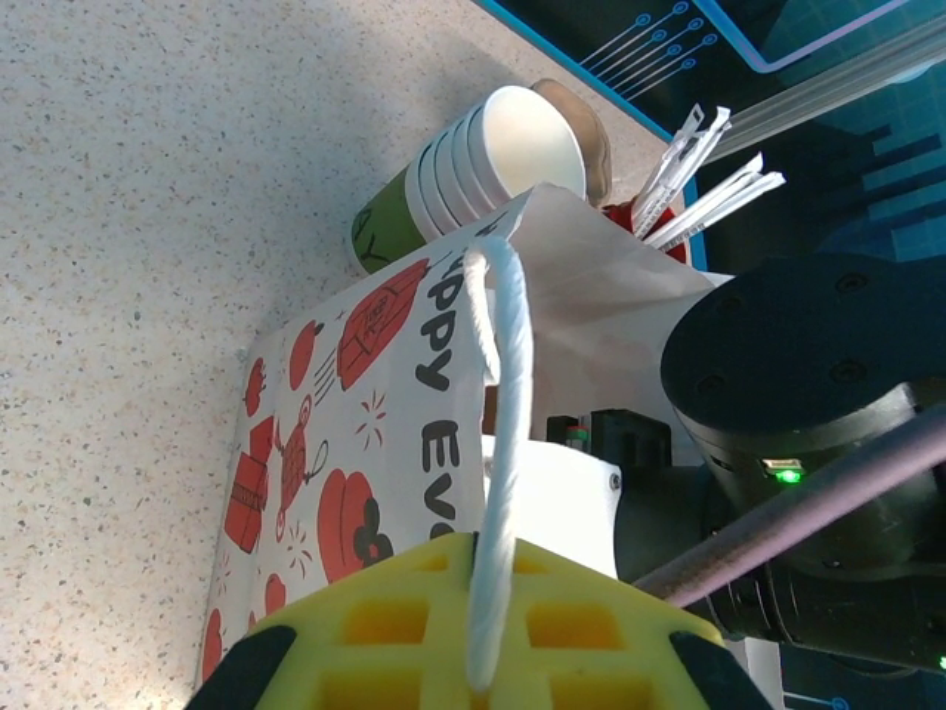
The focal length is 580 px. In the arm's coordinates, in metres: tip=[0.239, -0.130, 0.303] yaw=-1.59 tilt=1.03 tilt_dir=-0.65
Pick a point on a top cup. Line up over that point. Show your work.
Top cup: pixel (521, 141)
Spot straight below the gripper: (91, 534)
Gap right in the image ≈ 0.161 m
Gap up in the image ≈ 0.236 m
Image right, in the arm's axes = (cos(yaw), sin(yaw)) = (cos(-1.59), sin(-1.59)) = (-0.019, -1.000)
Image up, in the arm's axes = (-sin(yaw), cos(yaw)) = (1.000, -0.019)
Move = gap right × image right + gap up × image up = 0.161 × (-0.019, -1.000) + 0.236 × (1.000, -0.019) = (0.233, -0.165) m
Target = tip + move = (0.239, -0.130) + (0.233, -0.165) = (0.472, -0.295) m
Distance to move = √(0.233² + (-0.165)²) = 0.286 m
Lined up to begin with (within 0.02 m)? 0.286 ≥ 0.02, so no
